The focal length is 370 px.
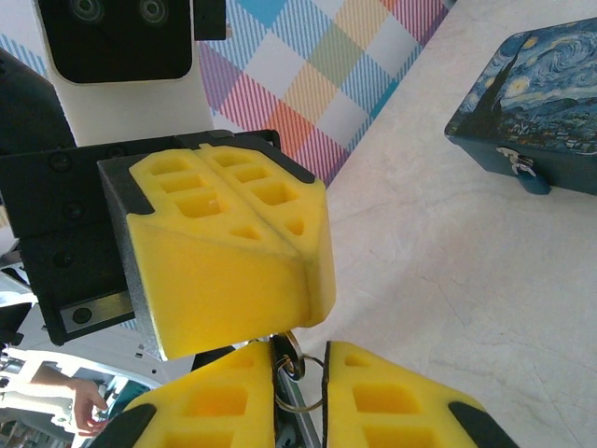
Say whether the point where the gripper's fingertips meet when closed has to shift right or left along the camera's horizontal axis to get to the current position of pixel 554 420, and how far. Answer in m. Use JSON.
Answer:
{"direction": "right", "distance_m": 0.189}

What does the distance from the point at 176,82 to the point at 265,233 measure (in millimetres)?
89

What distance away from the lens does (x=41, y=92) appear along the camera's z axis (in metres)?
0.168

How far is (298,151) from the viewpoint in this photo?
753mm

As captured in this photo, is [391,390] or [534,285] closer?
[391,390]

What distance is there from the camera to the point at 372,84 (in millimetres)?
750

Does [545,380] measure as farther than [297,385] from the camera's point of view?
No

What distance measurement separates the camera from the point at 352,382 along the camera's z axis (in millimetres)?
70

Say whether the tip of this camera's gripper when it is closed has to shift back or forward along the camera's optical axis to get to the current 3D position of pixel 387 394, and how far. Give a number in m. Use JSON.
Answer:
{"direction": "back", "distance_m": 0.021}

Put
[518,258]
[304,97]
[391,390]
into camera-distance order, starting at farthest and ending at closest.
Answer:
1. [304,97]
2. [518,258]
3. [391,390]

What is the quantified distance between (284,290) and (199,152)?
0.058 m

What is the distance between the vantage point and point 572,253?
0.309 metres

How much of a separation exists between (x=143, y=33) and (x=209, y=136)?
37mm

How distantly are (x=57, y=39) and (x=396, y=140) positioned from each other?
0.567 meters

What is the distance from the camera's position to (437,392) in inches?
2.60

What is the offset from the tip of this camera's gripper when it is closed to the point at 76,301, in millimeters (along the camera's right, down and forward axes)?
(-75, -9, 30)

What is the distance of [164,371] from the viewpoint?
443mm

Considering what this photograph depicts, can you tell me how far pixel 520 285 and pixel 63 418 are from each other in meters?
1.491

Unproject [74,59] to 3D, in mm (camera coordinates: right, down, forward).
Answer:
(-68, -51, 112)

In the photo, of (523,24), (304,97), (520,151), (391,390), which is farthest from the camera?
(304,97)

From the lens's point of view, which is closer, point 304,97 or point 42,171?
point 42,171

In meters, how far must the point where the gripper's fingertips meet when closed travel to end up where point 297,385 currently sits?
0.465

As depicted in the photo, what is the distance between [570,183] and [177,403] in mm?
378

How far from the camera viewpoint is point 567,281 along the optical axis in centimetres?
30.2

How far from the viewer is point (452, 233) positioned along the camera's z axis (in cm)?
42.4

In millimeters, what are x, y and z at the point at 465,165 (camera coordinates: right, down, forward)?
(215, -75, 457)

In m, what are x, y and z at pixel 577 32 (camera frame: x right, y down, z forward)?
(0.249, -0.170, 0.320)
